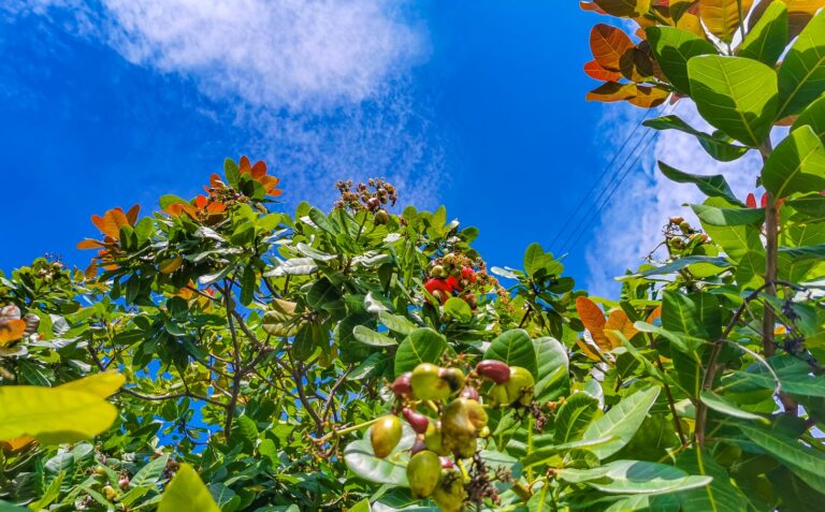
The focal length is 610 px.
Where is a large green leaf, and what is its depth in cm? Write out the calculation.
Location: (635, 478)
Edges: (559, 474), (711, 480)
Size in pixels = √((711 - 559)² + (480 - 474)²) = 152 px
Physical size ≈ 14.3 cm
Depth = focal length × physical size / size in pixels = 610 × 14.3 / 152 = 57.4 cm
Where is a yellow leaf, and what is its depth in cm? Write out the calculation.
Location: (97, 384)
Edges: (56, 388), (125, 381)
Size in pixels = √((125 - 56)² + (388 - 381)²) = 69 px
Physical size ≈ 4.4 cm
Depth = focal length × physical size / size in pixels = 610 × 4.4 / 69 = 38.9 cm
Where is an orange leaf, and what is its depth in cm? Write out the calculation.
Location: (593, 320)
Edges: (580, 296), (607, 349)
Size in pixels = √((607 - 580)² + (349 - 296)²) = 59 px
Physical size ≈ 10.6 cm
Depth = focal length × physical size / size in pixels = 610 × 10.6 / 59 = 109.6 cm
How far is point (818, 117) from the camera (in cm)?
74.7
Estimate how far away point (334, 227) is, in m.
1.510
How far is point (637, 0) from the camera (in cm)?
106.4
